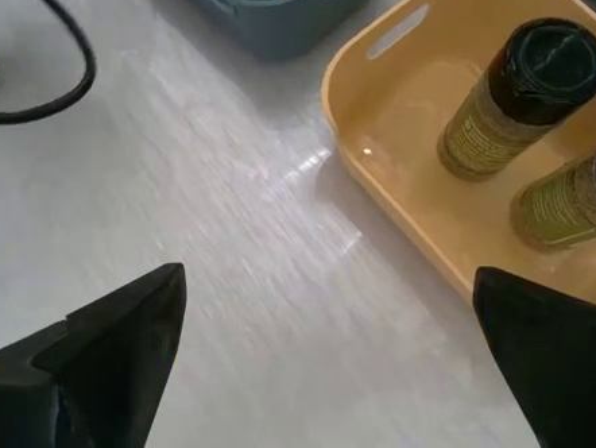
the small teal bin at (278, 24) offset left or right of the fingertips: 17 mm to the left
the yellow bin at (403, 72) distance to camera: 284 mm
sideways alignment to the yellow bin at (403, 72): 64 mm to the right
TCP advance needed to reach the small teal bin at (278, 24): 179 mm
Cam-frame fingertip up/down to face the yellow bin at (403, 72): Up
vertical aim offset for the small teal bin at (278, 24), gripper frame: 65 mm up
